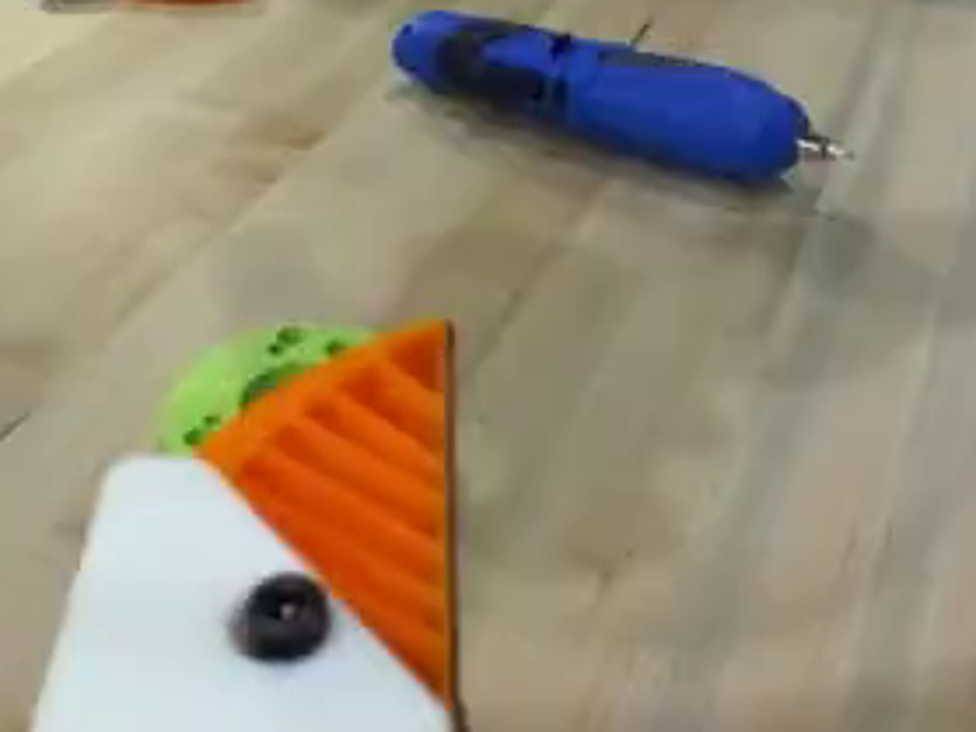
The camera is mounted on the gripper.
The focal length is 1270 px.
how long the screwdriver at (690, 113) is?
I'd guess 220 mm.
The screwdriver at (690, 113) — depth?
Its depth is about 538 mm.
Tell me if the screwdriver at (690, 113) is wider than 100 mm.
nope
